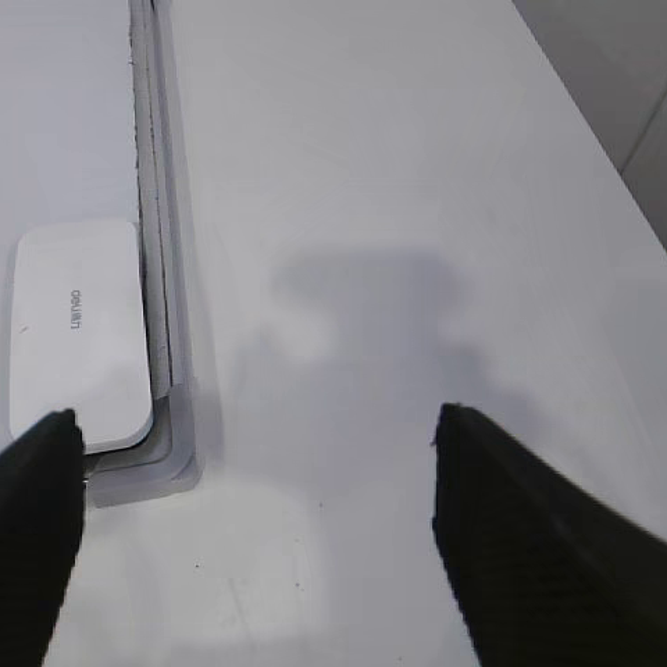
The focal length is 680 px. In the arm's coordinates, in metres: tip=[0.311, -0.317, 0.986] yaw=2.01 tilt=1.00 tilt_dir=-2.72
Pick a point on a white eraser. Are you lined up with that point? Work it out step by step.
White eraser: pixel (79, 355)
Spot straight below the gripper: (234, 624)
Gap right in the image ≈ -0.072 m
Gap up in the image ≈ 0.109 m
Image right, in the arm's axes = (cos(yaw), sin(yaw)) = (cos(2.01), sin(2.01)) = (-0.425, 0.905)
Image up, in the arm's axes = (-sin(yaw), cos(yaw)) = (-0.905, -0.425)
Move = gap right × image right + gap up × image up = -0.072 × (-0.425, 0.905) + 0.109 × (-0.905, -0.425) = (-0.068, -0.111) m
New position = tip + move = (0.311, -0.317) + (-0.068, -0.111) = (0.243, -0.428) m
Length of the move = √((-0.068)² + (-0.111)²) = 0.130 m
Lined up (within 0.02 m)? 0.130 ≥ 0.02, so no
